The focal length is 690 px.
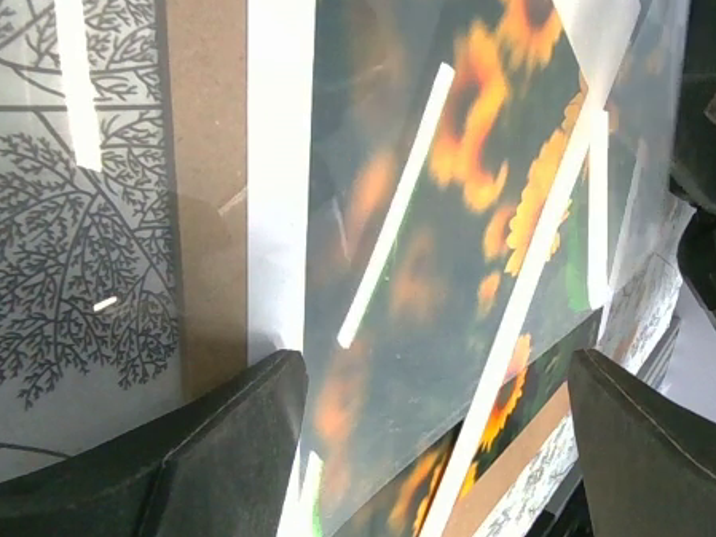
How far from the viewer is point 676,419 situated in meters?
0.095

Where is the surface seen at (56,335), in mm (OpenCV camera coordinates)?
(-44, 10, 108)

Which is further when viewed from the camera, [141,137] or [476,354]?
[476,354]

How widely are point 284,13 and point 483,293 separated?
13.7 cm

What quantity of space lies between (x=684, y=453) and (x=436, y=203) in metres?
0.113

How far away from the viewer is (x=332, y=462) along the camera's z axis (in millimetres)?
186

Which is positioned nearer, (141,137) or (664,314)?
(141,137)

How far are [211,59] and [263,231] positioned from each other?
0.116 ft

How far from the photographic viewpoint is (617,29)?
26.3 cm

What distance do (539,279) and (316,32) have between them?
0.179 m

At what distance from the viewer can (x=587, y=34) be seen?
237mm

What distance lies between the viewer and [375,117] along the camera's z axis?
0.501 feet

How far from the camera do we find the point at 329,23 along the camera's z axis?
131 millimetres

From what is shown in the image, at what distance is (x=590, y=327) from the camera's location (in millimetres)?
385

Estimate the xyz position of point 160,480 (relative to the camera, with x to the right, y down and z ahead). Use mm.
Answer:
(-23, 25, 82)

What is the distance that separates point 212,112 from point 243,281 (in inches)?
1.35

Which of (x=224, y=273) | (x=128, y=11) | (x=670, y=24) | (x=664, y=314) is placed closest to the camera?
(x=128, y=11)

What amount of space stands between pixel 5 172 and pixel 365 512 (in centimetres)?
15.5

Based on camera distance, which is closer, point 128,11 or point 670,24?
point 128,11

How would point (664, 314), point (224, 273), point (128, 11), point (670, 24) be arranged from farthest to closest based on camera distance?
point (664, 314)
point (670, 24)
point (224, 273)
point (128, 11)

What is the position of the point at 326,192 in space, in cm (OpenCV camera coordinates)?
(-0.6, -1.6, 14.7)

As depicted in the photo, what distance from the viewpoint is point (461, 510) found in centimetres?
29.1

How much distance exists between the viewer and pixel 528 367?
30.6cm
